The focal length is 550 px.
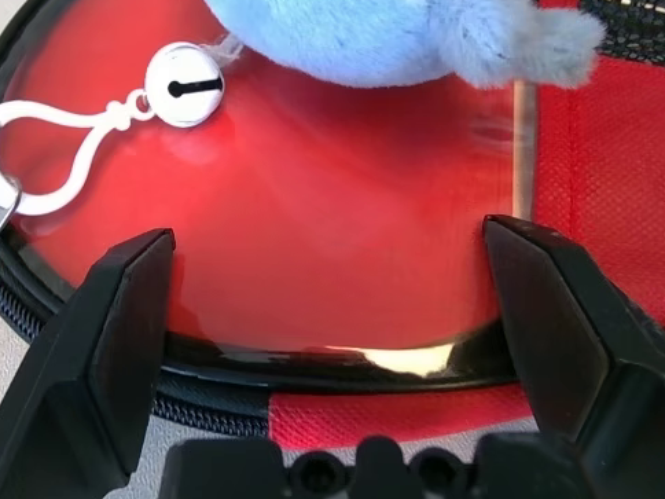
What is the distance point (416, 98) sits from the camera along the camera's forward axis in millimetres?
145

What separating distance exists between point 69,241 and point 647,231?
0.440ft

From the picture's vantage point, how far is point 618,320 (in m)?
0.08

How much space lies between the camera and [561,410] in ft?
0.29

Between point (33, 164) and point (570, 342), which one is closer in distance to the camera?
point (570, 342)

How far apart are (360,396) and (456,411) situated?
0.02 metres

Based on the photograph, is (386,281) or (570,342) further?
(386,281)

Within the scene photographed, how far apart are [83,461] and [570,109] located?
134 millimetres

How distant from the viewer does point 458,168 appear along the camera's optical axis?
13.5 centimetres

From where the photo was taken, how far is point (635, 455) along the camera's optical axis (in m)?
0.08

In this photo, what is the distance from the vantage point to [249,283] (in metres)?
0.12

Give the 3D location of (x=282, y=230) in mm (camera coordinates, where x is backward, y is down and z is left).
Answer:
(-126, -5, 12)

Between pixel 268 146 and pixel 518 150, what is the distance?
2.48 inches

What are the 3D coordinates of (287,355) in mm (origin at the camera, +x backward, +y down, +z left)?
(-112, 22, 9)

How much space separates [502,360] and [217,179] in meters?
0.08

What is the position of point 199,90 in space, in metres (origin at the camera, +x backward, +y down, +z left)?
(-0.140, -0.043, 0.036)

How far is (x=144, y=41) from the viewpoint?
6.24 inches

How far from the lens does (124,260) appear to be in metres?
0.10

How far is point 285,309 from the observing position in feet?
0.39
